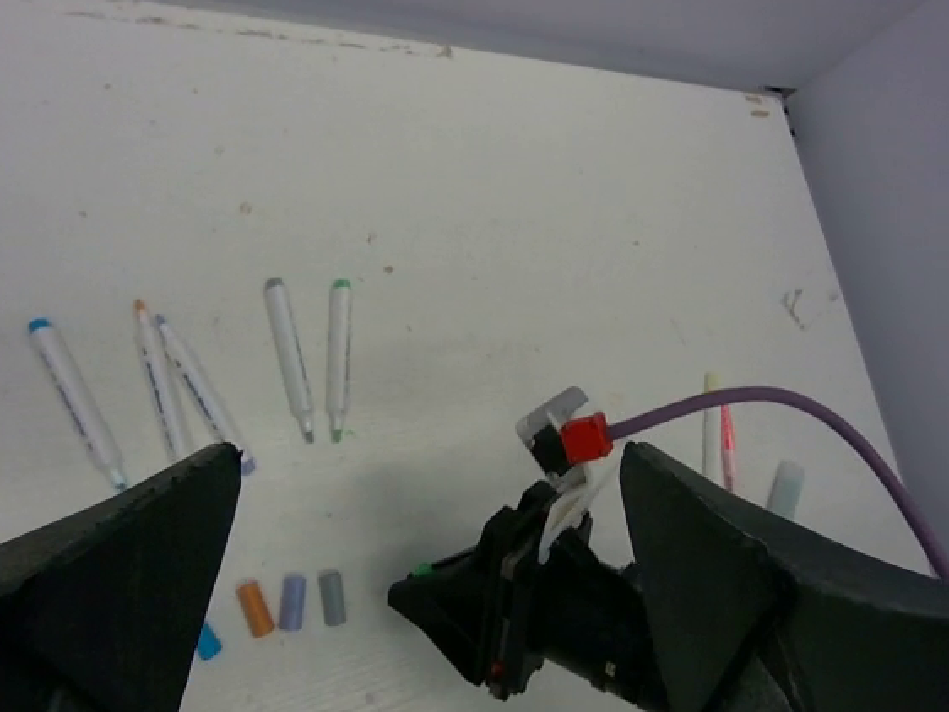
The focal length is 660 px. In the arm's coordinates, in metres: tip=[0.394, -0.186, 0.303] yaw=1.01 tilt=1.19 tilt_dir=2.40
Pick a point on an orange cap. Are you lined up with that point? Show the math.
Orange cap: pixel (259, 620)
Going straight down, the gripper lands at: (257, 520)
Error right in the image ≈ 0.005 m
Error up in the image ≈ -0.057 m
Image right, in the arm's axes = (cos(yaw), sin(yaw)) = (cos(1.01), sin(1.01)) = (0.532, 0.847)
Image up, in the arm's axes = (-sin(yaw), cos(yaw)) = (-0.847, 0.532)
Move = error right × image right + error up × image up = 0.005 × (0.532, 0.847) + (-0.057) × (-0.847, 0.532) = (0.051, -0.026) m
New position = tip + move = (0.394, -0.186) + (0.051, -0.026) = (0.445, -0.212) m
Length of the move = √(0.051² + (-0.026)²) = 0.057 m
Lined up (within 0.02 m)? 0.057 ≥ 0.02, so no
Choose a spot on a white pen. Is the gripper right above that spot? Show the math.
White pen: pixel (286, 339)
Going straight down, the gripper lands at: (257, 520)
Error right in the image ≈ 0.006 m
Error up in the image ≈ 0.115 m
Image right, in the arm's axes = (cos(yaw), sin(yaw)) = (cos(1.01), sin(1.01)) = (0.532, 0.847)
Image up, in the arm's axes = (-sin(yaw), cos(yaw)) = (-0.847, 0.532)
Move = error right × image right + error up × image up = 0.006 × (0.532, 0.847) + 0.115 × (-0.847, 0.532) = (-0.094, 0.066) m
New position = tip + move = (0.394, -0.186) + (-0.094, 0.066) = (0.300, -0.120) m
Length of the move = √((-0.094)² + 0.066²) = 0.115 m
Lined up (within 0.02 m)? 0.115 ≥ 0.02, so no
